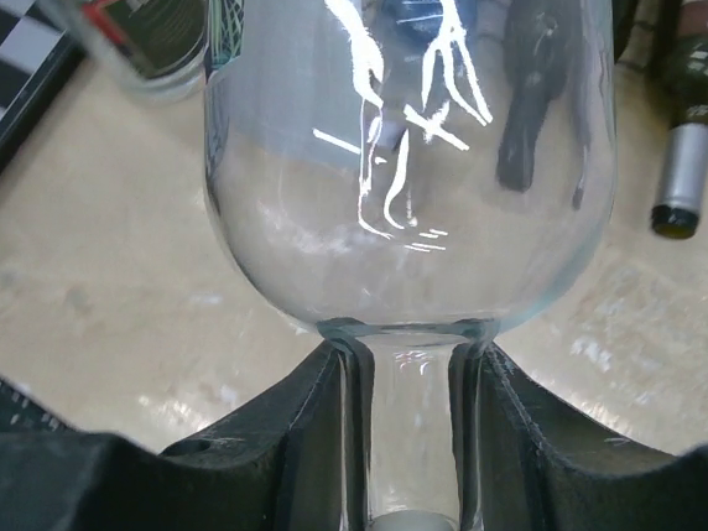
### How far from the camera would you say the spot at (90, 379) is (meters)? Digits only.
0.389

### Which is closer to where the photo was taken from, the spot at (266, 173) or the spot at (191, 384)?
spot at (266, 173)

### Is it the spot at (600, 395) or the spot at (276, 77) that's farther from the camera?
spot at (600, 395)

